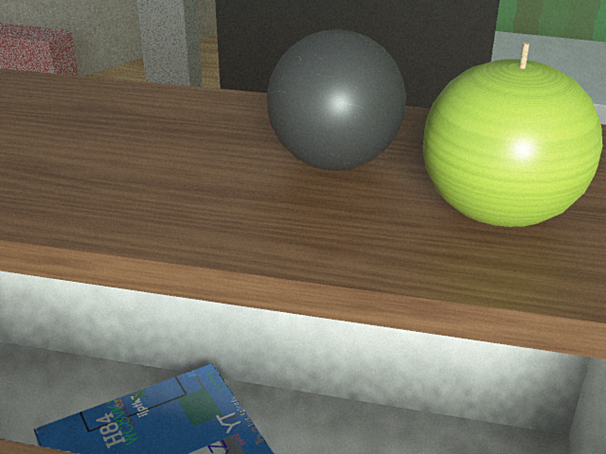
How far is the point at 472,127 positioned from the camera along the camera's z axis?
30.3cm

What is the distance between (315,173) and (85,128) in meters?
0.135

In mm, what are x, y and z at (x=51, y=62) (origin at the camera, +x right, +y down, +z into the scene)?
(-942, -616, 2888)

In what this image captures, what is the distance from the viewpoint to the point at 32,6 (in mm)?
3557

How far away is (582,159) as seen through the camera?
303 mm

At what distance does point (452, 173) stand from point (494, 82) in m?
0.040

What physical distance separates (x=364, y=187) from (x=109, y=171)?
4.94 inches

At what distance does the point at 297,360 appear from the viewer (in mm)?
444

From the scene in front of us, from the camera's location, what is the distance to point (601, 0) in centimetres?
317.0

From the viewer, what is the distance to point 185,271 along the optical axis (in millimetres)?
315

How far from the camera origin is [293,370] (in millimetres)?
449

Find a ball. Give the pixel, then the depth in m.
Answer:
(336, 99), 0.338 m

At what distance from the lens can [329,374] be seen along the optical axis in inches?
17.47

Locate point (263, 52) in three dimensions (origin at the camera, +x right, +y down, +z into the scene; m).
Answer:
(-0.124, -0.549, 2.423)

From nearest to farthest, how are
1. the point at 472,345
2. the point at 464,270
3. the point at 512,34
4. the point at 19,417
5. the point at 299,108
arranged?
the point at 464,270 → the point at 299,108 → the point at 472,345 → the point at 19,417 → the point at 512,34

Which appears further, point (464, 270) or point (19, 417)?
point (19, 417)

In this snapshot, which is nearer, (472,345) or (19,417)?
(472,345)

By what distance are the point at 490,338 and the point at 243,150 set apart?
6.58 inches
